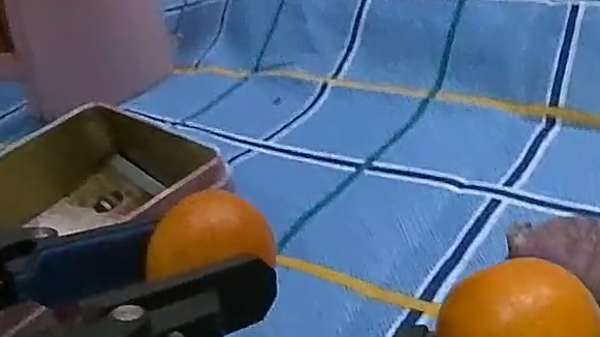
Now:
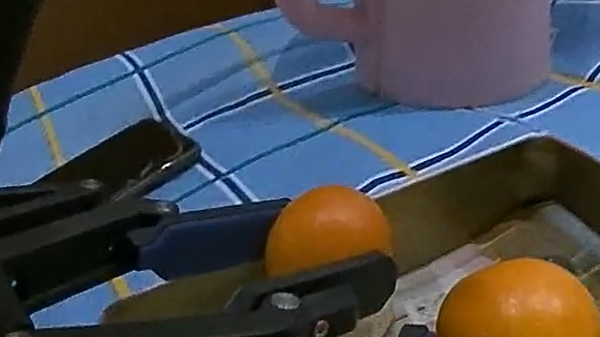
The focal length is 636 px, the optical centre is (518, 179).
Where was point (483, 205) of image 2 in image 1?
[65, 167]
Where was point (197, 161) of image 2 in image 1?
out of view
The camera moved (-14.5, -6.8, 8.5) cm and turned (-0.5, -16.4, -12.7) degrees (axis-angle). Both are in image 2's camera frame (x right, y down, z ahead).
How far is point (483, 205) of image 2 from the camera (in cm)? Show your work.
In image 1: (65, 167)
Lens distortion: too large to triangulate
Estimated depth ≈ 27.6 cm
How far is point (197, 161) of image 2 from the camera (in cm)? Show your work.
In image 1: out of view, so can't triangulate
Estimated depth ≈ 34.1 cm
